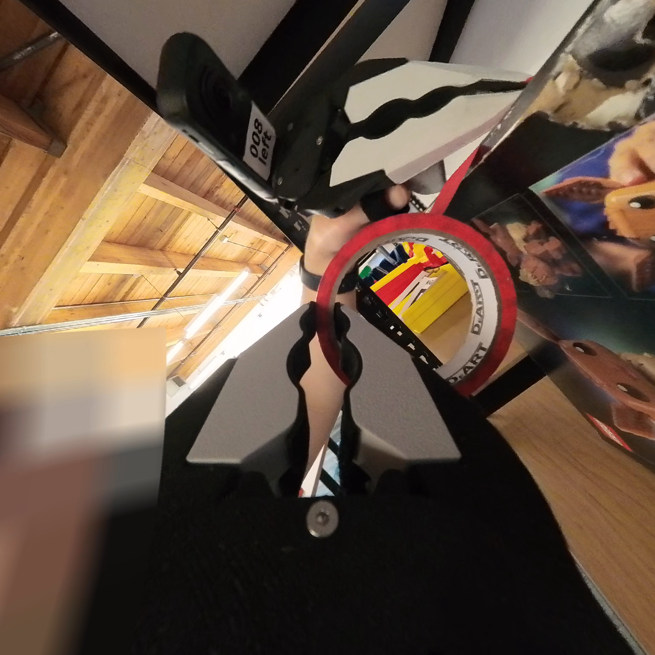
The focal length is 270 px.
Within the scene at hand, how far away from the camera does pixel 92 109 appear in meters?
1.517

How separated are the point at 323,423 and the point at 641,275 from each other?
0.349m

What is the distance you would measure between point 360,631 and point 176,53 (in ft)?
0.724

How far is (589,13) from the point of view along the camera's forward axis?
6.2 cm

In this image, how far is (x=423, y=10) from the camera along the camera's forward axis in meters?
0.560

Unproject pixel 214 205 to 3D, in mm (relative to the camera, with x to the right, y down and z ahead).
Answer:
(-1369, -1472, 3327)

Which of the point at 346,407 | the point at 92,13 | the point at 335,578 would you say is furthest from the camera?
the point at 92,13

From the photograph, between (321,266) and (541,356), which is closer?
(541,356)

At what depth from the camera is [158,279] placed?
375.9 centimetres

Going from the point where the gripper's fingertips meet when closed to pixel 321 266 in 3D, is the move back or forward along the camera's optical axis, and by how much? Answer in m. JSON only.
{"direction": "forward", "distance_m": 0.144}

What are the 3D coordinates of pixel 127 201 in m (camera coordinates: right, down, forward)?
(-1.299, -0.815, 1.781)

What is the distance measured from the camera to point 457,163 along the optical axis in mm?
1083

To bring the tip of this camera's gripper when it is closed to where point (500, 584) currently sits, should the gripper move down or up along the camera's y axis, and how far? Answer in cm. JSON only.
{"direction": "down", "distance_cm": 5.3}

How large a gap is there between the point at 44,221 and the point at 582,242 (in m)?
2.466

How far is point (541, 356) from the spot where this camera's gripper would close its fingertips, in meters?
0.205

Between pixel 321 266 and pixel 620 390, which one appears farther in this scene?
pixel 321 266

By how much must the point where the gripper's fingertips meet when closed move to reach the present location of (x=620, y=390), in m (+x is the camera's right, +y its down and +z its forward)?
(0.174, 0.051, 0.009)

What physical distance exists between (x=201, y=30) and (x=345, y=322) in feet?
1.297

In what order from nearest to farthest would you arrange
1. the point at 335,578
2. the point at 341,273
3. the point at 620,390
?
the point at 335,578
the point at 341,273
the point at 620,390

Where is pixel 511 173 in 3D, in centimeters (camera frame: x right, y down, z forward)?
(6.7, -5.6, 10.1)

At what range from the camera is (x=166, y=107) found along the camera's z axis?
145mm

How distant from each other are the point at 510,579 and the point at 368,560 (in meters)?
0.022

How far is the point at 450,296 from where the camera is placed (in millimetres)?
974

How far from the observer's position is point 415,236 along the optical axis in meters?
0.131

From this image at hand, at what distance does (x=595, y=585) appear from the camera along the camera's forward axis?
0.202 meters

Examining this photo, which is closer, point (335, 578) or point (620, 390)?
point (335, 578)

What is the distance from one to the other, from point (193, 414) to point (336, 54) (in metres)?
0.564
